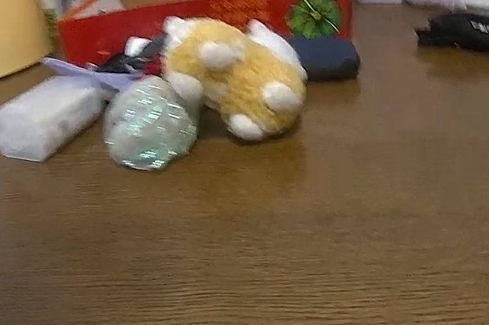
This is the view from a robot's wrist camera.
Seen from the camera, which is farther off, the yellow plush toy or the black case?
the black case
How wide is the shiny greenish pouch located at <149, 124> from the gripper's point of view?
6.3cm
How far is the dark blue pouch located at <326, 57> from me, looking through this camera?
38.9cm
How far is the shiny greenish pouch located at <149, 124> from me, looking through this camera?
29.3cm
